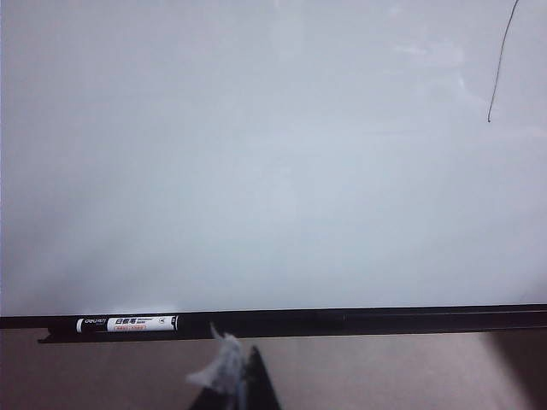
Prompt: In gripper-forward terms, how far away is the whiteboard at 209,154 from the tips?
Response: 11.5 inches

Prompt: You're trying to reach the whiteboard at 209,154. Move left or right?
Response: Left

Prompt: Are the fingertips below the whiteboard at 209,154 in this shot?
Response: Yes

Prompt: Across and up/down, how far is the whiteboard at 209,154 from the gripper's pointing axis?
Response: Left: 2.5 inches, down: 2.4 inches

